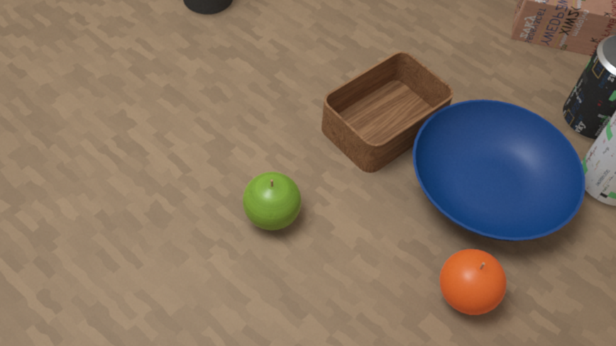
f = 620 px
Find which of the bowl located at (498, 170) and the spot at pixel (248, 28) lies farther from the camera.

The spot at pixel (248, 28)

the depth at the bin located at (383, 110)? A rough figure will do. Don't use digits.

Seventy-six centimetres

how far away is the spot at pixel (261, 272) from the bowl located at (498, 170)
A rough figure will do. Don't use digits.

Thirty centimetres

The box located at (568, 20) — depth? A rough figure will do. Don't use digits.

Eighty centimetres

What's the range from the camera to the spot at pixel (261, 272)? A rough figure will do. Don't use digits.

Sixty-four centimetres

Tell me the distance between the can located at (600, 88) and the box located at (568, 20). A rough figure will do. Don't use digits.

Fifteen centimetres

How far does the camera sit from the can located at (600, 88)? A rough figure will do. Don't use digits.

Sixty-nine centimetres

